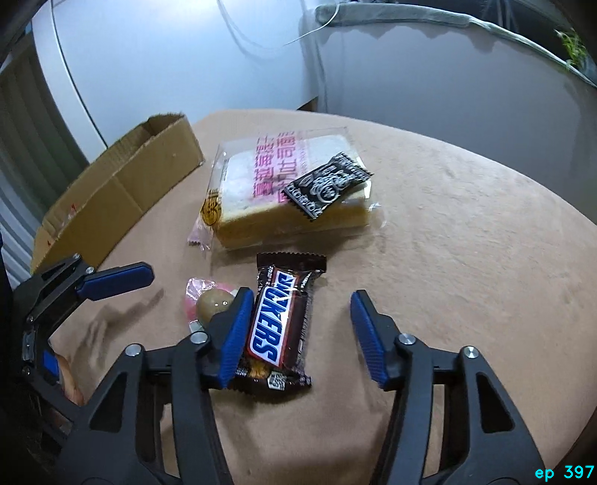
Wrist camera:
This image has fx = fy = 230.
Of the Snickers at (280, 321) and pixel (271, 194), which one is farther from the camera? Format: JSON {"answer": "pixel (271, 194)"}
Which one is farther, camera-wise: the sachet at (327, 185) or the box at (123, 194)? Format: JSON {"answer": "box"}
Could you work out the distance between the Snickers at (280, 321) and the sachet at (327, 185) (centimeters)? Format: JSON {"answer_cm": 7.9}
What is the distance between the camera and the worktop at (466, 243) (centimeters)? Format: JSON {"answer_cm": 13.1}
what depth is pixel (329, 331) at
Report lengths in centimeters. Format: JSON {"answer_cm": 11.6}
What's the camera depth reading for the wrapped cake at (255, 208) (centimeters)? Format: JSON {"answer_cm": 13.9}
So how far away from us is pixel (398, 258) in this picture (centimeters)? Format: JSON {"answer_cm": 13.6}
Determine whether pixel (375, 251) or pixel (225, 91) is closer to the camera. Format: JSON {"answer": "pixel (375, 251)"}
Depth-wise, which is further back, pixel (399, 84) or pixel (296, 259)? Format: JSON {"answer": "pixel (399, 84)"}
